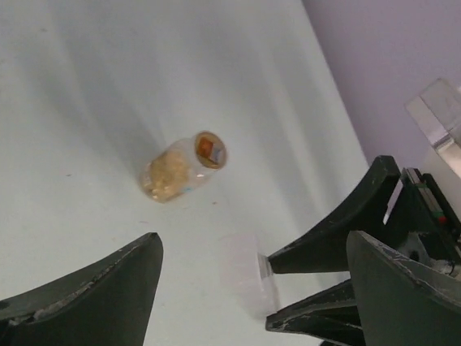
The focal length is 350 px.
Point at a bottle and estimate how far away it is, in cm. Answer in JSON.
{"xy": [192, 158], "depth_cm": 31.2}
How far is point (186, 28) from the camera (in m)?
0.486
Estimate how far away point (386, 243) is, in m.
0.233
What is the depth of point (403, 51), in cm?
73.7
